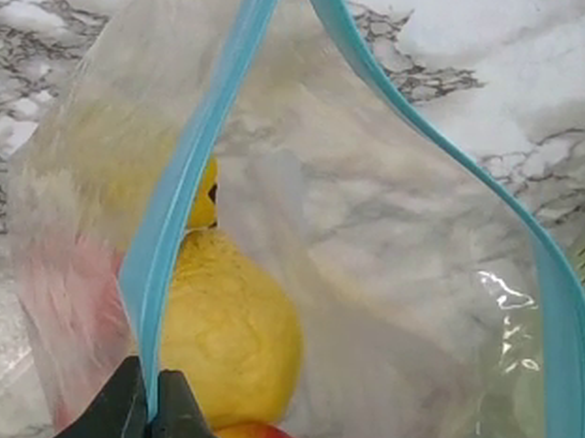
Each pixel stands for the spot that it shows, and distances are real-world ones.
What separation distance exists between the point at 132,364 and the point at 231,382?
0.135 m

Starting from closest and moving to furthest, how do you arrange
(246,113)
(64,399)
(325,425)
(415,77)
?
(64,399)
(325,425)
(246,113)
(415,77)

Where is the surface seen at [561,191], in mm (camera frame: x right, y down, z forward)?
(150, -14, 445)

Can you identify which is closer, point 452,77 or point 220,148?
point 220,148

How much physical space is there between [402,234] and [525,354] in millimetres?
90

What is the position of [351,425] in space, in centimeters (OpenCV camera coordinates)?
(3.0, 10.8, 38.1)

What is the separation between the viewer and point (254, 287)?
287mm

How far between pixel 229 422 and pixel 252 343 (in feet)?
0.099

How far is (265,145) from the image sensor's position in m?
0.404

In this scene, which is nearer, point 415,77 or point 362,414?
point 362,414

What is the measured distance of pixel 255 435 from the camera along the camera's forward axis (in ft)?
0.841

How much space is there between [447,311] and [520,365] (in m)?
0.046

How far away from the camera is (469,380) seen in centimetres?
40.1

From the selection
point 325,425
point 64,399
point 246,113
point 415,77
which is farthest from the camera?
point 415,77

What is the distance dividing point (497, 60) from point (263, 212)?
169 millimetres

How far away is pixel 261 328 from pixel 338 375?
0.404 feet

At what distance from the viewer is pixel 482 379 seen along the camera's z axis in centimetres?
40.1

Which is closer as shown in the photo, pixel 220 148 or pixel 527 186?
pixel 220 148

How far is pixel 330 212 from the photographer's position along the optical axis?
0.405 meters

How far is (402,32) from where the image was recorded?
1.448 ft

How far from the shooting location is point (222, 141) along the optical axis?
0.396 meters

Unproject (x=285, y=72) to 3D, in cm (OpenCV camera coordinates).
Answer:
(-0.5, -7.9, 41.5)

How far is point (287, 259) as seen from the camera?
1.284ft
